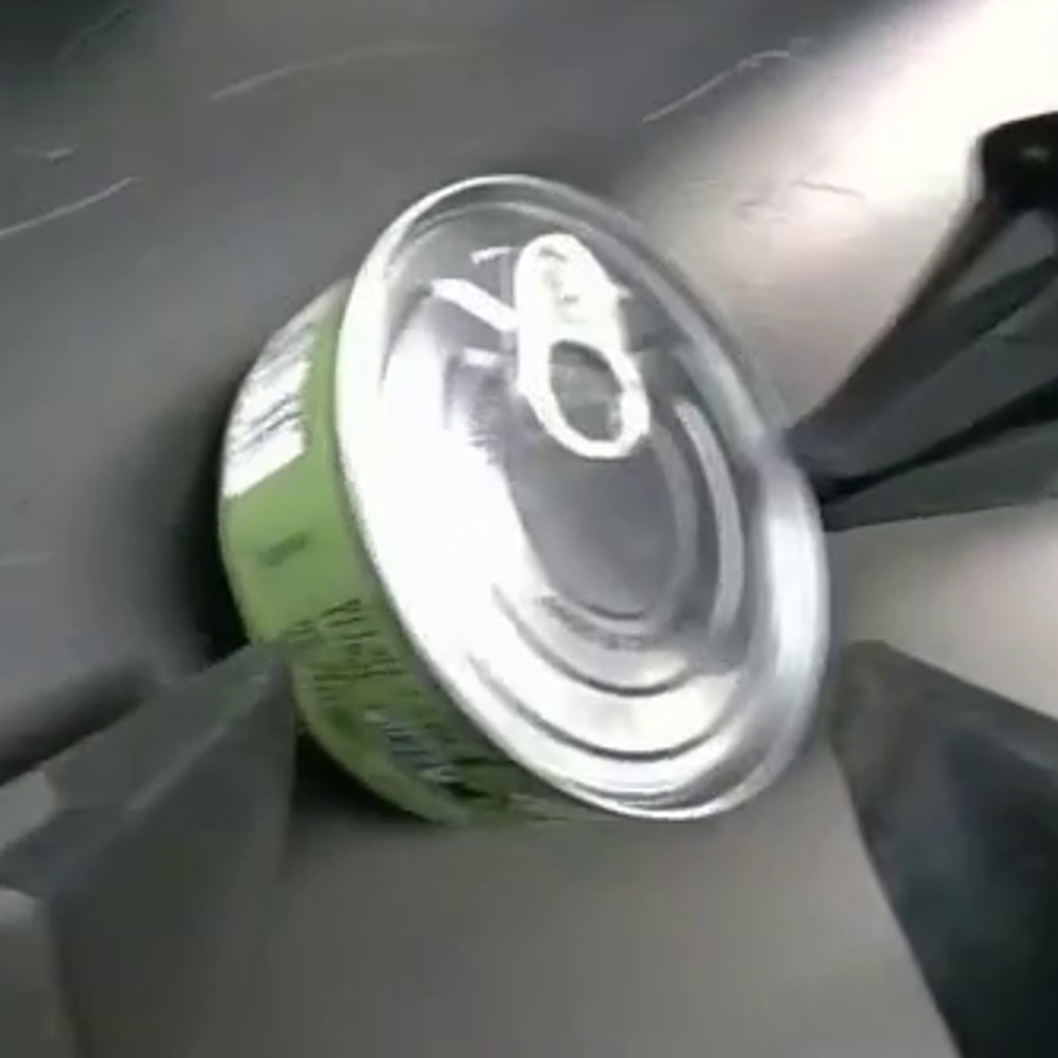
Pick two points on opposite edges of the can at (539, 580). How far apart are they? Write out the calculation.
Actual span ≈ 7.7 cm
Endpoints: (371, 252), (661, 819)
Span in pixels = √((661 - 371)² + (819 - 252)²) = 637 px
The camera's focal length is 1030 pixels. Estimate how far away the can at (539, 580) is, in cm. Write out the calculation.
Depth = focal length × actual span / span in pixels = 1030 × 7.7 / 637 = 12.5 cm
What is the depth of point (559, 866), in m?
0.158
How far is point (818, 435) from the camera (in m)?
0.166
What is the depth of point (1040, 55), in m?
0.383
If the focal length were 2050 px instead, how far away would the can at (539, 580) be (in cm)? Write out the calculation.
Depth = focal length × actual span / span in pixels = 2050 × 7.7 / 637 = 24.8 cm
